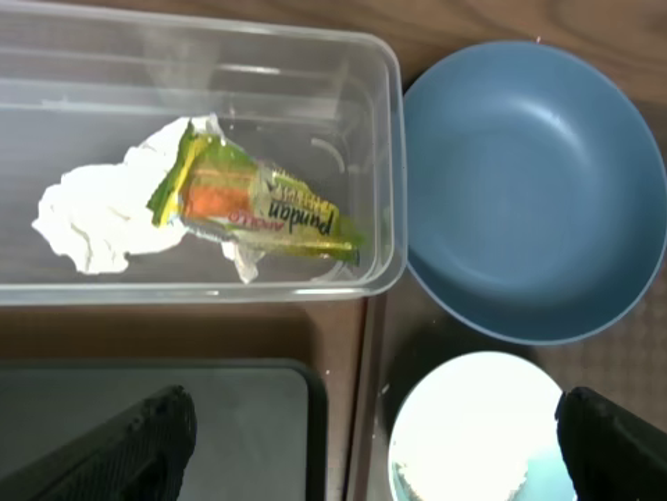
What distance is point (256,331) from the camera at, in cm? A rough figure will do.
30 cm
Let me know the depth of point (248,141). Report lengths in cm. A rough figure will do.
32 cm
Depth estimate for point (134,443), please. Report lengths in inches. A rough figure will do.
3 in
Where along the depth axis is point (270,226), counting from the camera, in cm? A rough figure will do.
27 cm
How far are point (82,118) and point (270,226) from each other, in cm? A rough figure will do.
15 cm
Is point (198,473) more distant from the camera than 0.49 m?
no
